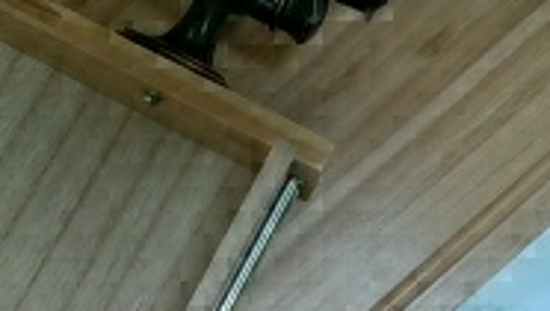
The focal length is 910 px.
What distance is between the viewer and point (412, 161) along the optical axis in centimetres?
42.6

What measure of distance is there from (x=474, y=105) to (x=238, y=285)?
0.148 meters

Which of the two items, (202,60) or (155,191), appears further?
(155,191)

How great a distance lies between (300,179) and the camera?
36.0cm

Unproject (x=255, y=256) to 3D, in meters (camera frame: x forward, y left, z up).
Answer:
(0.361, 0.008, -0.040)

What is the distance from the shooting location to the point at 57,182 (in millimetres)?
413

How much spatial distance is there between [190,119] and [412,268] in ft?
0.414

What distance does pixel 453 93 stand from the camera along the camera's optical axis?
1.414ft

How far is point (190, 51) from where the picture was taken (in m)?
0.356

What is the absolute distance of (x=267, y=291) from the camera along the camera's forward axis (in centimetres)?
41.6

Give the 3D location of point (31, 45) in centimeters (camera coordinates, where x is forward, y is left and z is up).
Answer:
(39.3, 10.7, 4.8)

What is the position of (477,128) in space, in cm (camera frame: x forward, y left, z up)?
(42.9, -9.1, 1.2)

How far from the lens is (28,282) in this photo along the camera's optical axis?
0.406 meters

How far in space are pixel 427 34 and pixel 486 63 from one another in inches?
1.16

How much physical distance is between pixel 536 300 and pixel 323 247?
0.097 m

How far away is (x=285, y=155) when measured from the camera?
33.4cm

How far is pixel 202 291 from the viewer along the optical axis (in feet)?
1.082

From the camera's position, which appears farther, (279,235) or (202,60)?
(279,235)

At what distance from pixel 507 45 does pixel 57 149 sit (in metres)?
0.211

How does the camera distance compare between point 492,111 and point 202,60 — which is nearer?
point 202,60

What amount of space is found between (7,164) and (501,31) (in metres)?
0.235
